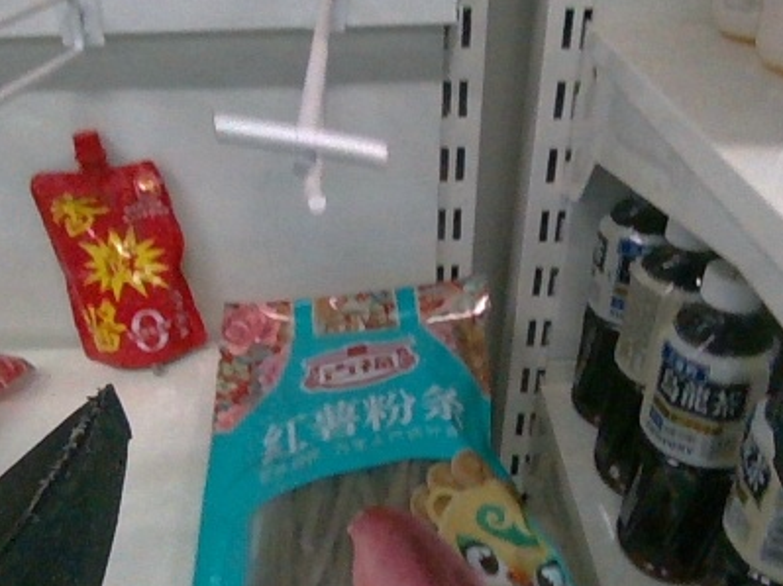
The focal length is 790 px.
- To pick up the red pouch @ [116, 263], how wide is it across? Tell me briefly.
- Looks like 8.8 centimetres.
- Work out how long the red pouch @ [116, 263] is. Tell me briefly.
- 17.4 centimetres end to end.
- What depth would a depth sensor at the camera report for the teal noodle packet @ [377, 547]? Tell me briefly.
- It's roughly 38.5 centimetres from the lens.
